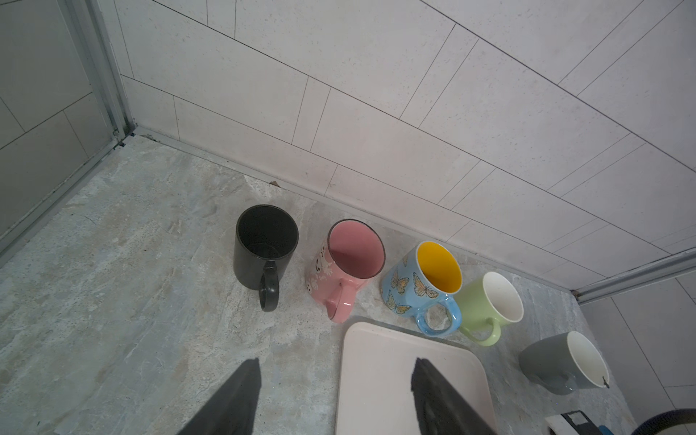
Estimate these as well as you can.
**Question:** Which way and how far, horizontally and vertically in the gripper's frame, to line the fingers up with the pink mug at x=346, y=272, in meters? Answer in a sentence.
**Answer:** In the gripper frame, pointing the fingers straight at the pink mug at x=346, y=272 calls for a shift of 0.016 meters right and 0.091 meters down.

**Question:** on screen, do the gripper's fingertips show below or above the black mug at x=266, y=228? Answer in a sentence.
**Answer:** The gripper's fingertips appear below the black mug at x=266, y=228 in the photo.

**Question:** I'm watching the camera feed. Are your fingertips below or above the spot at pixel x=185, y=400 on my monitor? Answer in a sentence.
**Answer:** The fingertips appear above the spot at pixel x=185, y=400 in the image.

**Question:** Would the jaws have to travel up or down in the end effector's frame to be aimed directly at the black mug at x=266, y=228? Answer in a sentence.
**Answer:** For pointing at the black mug at x=266, y=228, the required vertical shift in the gripper frame is down.

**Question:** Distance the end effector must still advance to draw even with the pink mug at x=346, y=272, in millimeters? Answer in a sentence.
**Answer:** Depth-wise, along the approach, the pink mug at x=346, y=272 lies in front of the fingers by 187 millimeters.

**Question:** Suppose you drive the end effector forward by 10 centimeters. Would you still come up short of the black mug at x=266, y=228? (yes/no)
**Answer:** Yes.

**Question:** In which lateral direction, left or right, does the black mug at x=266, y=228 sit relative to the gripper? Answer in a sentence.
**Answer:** For alignment with the black mug at x=266, y=228, the direction of travel is left.

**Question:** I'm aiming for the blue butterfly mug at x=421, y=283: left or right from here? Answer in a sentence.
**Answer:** Compared with the jaws, the blue butterfly mug at x=421, y=283 is off to the right.

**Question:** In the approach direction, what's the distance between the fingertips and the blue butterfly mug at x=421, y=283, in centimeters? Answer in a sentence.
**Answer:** In the pointing direction, the distance still to close between the jaws and the blue butterfly mug at x=421, y=283 is 22.6 centimeters.

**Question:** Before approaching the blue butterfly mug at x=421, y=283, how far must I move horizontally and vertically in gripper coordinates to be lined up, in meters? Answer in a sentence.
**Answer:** The sideways and vertical offset from the gripper's axis to the blue butterfly mug at x=421, y=283 is 0.130 meters right and 0.137 meters down.

